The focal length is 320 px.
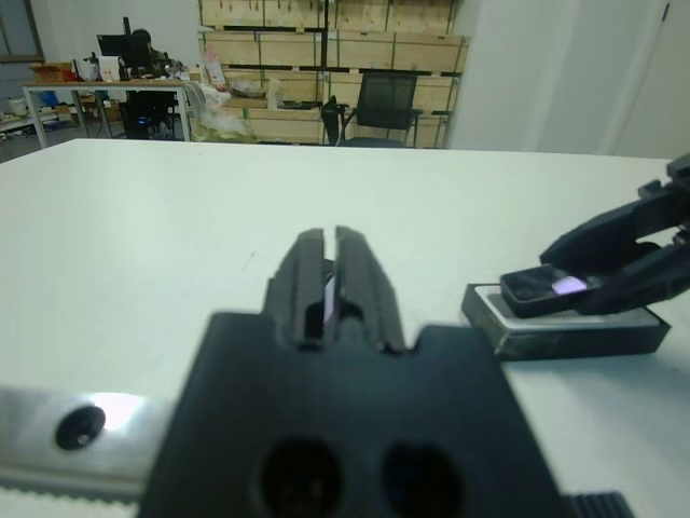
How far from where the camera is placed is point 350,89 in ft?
8.205

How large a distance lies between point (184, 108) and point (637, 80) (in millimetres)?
3096

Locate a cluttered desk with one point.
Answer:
(97, 91)

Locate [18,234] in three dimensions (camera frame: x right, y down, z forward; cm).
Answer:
(-30.5, -2.6, 31.1)

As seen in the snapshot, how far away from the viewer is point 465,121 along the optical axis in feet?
7.510

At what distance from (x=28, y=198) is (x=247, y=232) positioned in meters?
0.305

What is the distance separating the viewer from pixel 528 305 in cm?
18.1

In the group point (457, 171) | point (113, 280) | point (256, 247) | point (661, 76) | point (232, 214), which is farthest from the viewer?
point (661, 76)

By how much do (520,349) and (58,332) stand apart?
0.918 feet

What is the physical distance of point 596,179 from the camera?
0.513 meters

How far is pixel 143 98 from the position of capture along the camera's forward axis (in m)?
3.124

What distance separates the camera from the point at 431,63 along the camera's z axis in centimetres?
230.5

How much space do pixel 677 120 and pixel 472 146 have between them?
1.131 metres

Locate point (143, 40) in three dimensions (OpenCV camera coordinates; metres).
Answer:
(-1.765, -2.132, 3.047)

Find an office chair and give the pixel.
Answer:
[383,109]

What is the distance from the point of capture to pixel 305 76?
2.534m

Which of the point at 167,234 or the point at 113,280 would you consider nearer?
the point at 113,280

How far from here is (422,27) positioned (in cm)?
231.4

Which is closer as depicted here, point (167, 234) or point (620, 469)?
point (620, 469)
